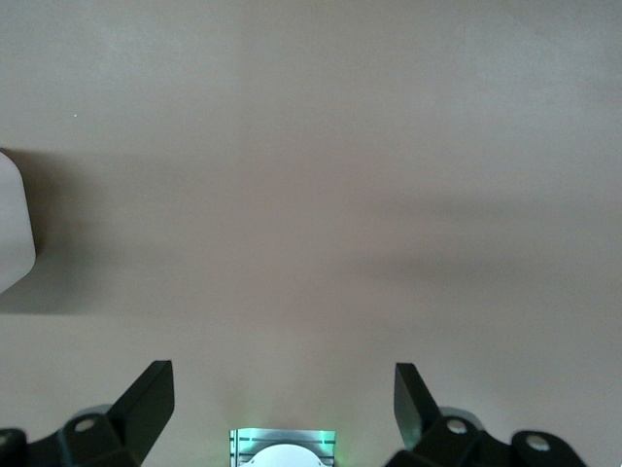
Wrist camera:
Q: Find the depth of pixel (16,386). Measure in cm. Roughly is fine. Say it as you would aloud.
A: Sixty-three centimetres
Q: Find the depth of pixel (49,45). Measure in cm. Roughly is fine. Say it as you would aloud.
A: Forty-eight centimetres
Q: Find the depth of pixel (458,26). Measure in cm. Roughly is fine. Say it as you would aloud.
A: Forty-eight centimetres
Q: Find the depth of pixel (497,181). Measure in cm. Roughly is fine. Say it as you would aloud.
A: Fifty-five centimetres
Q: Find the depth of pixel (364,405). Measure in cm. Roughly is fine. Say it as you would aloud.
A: Sixty-six centimetres
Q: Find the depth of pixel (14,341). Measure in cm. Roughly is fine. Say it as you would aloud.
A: Sixty-one centimetres
